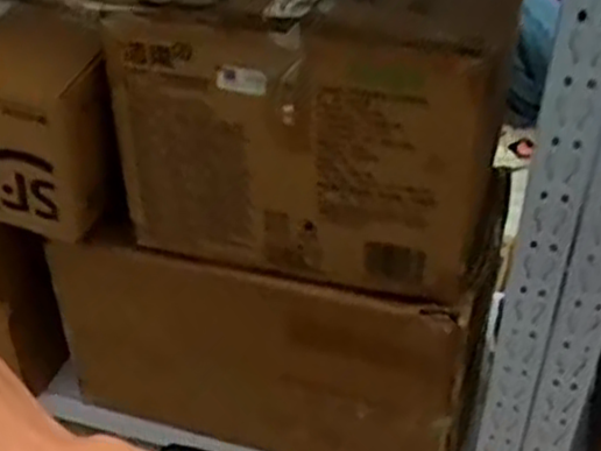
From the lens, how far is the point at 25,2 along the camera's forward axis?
1011 mm

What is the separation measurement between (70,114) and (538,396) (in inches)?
23.14

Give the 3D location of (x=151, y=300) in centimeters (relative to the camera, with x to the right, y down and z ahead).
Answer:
(-18.4, 9.2, 112.1)

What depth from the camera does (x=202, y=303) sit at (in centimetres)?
109.5

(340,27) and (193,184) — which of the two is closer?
(340,27)

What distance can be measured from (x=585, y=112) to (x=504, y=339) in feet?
0.972

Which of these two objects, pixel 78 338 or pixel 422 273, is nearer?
pixel 422 273

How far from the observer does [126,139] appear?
0.978 m

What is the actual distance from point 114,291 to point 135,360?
4.68 inches

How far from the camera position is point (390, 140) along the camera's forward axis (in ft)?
2.869

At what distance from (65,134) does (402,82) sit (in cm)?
34.9

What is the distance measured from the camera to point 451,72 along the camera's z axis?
2.681 ft

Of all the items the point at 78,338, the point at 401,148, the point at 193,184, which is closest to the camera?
the point at 401,148

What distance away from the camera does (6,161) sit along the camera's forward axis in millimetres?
984

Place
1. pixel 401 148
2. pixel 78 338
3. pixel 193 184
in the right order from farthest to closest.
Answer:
pixel 78 338
pixel 193 184
pixel 401 148

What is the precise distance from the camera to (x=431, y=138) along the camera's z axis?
873 mm

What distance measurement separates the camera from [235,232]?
1.010 meters

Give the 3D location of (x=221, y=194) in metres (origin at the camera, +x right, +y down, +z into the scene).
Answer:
(-0.085, -0.034, 0.981)

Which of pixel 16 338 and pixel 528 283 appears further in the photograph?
pixel 16 338

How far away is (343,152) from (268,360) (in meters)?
0.324

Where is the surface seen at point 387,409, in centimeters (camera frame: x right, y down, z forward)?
(10.0, 21.4, 106.4)

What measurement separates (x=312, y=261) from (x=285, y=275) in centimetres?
3.6

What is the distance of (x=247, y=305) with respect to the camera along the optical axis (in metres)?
1.067
